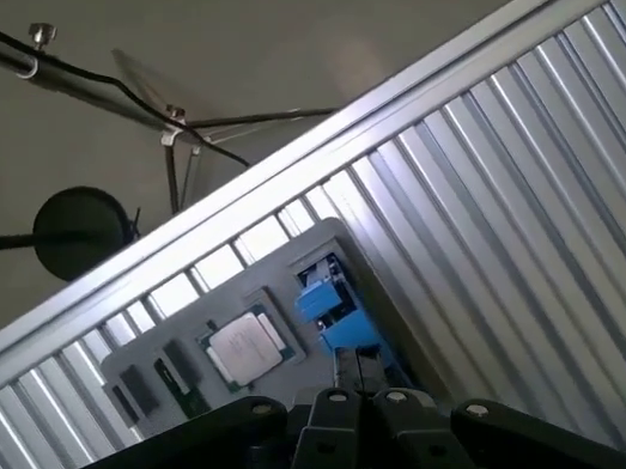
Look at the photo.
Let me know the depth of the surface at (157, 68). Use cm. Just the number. 114.2
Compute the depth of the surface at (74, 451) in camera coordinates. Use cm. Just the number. 35.1
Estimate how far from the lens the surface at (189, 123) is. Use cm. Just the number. 113.1
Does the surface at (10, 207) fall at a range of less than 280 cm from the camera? yes
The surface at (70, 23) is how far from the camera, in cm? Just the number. 115.0
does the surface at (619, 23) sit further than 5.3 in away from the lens yes
